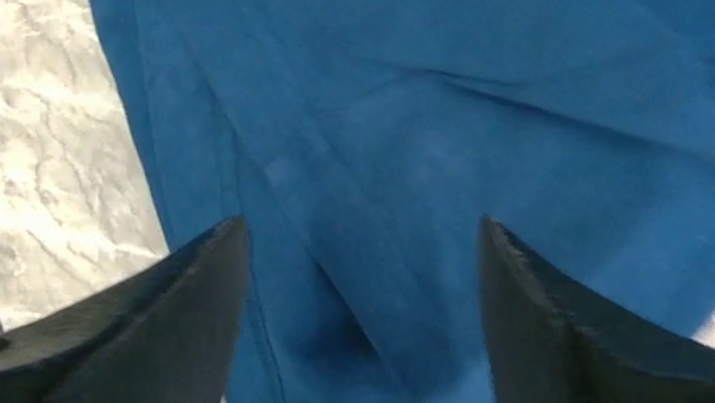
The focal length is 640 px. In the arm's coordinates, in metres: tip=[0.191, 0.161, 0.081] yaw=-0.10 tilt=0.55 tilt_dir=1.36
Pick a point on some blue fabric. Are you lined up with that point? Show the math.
Blue fabric: pixel (359, 65)
Where the gripper would land: (355, 155)
Offset right in the picture ≈ 0.002 m
Offset up in the picture ≈ 0.029 m
Picture right, in the arm's axes = (cos(yaw), sin(yaw)) = (cos(-0.10), sin(-0.10)) = (0.995, -0.100)
Picture up, in the arm's axes = (-sin(yaw), cos(yaw)) = (0.100, 0.995)
Move = offset right × picture right + offset up × picture up = 0.002 × (0.995, -0.100) + 0.029 × (0.100, 0.995) = (0.005, 0.029) m
Goal = tip + move = (0.191, 0.161) + (0.005, 0.029) = (0.196, 0.190) m
Distance to move = √(0.005² + 0.029²) = 0.029 m
Lined up (within 0.02 m)? 0.029 ≥ 0.02, so no
